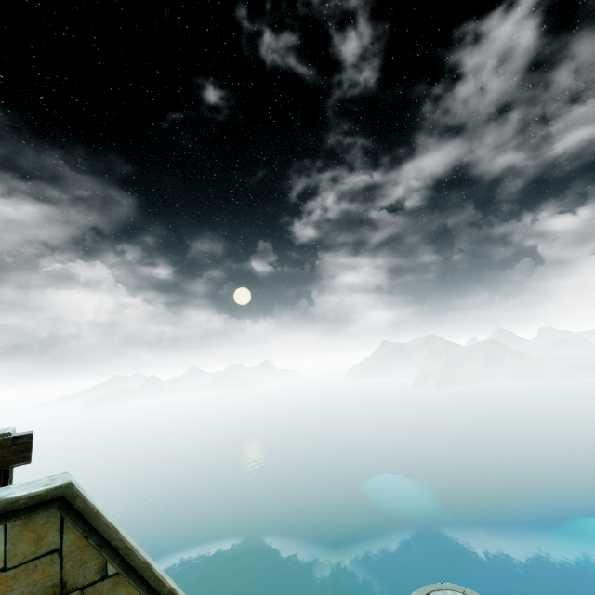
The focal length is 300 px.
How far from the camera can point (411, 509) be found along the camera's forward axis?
75375 mm

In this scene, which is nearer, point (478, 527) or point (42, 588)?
point (42, 588)

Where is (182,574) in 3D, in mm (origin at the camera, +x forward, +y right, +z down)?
(68625, -26485, 63800)

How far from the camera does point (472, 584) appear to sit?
5388 cm

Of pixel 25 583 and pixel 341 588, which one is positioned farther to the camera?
pixel 341 588

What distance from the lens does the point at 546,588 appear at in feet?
170

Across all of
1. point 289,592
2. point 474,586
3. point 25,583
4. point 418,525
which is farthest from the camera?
point 418,525

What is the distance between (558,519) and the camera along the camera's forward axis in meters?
67.8

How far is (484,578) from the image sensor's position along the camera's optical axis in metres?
55.2

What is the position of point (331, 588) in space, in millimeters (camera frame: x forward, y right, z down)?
(61375, 7001, 60128)

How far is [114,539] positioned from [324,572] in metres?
83.3

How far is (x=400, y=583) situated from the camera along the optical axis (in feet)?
196

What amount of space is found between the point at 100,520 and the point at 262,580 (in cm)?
8332

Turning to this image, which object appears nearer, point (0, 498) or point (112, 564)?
point (0, 498)

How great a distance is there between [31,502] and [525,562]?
274 feet

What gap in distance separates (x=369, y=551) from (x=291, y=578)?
19.7 meters

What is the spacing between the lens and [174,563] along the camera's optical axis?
235 feet

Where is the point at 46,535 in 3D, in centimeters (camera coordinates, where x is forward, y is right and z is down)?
(442, -372, 354)

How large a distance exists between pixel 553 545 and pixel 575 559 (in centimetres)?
394

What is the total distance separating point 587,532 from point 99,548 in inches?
3566

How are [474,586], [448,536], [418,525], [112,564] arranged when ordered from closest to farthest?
[112,564], [474,586], [448,536], [418,525]

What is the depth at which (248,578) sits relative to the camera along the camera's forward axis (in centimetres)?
6500

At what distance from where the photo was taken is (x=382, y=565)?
215 ft
